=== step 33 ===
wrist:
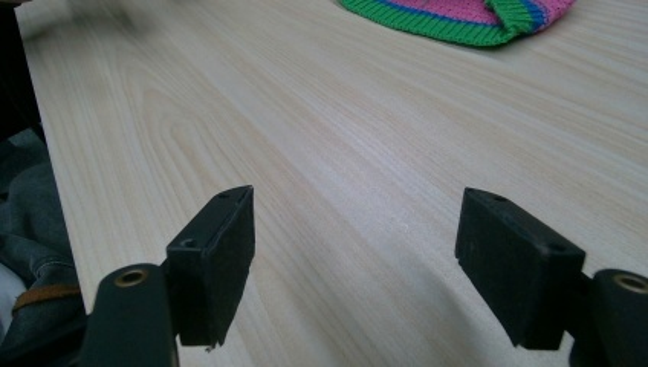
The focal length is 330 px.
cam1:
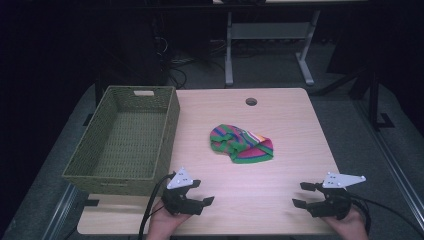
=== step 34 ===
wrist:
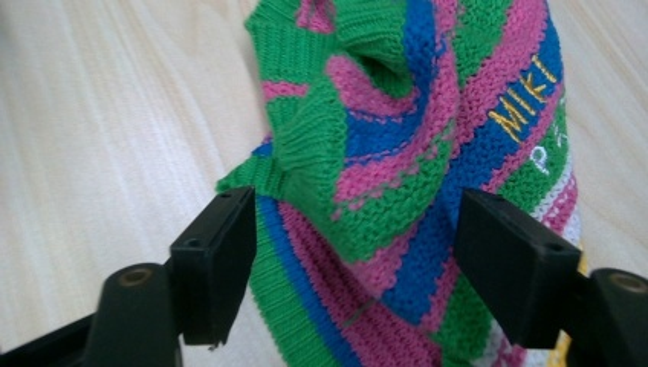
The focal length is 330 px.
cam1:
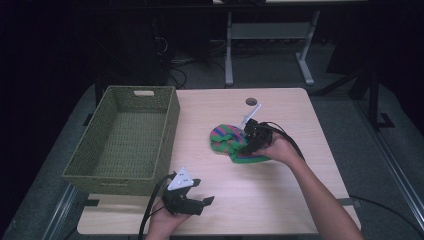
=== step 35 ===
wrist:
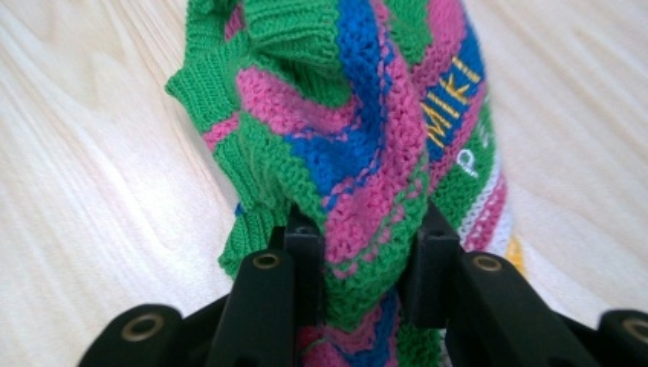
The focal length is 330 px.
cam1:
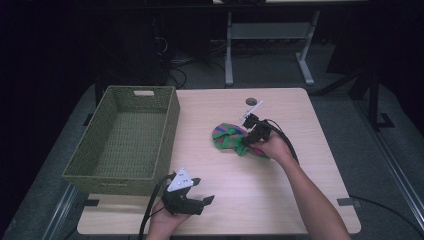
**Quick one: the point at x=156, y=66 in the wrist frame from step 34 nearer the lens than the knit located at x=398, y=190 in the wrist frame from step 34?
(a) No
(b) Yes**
a

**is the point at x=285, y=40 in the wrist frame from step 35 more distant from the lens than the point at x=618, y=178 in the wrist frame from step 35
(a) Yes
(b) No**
b

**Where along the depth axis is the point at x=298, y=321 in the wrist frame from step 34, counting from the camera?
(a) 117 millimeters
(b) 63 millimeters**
a

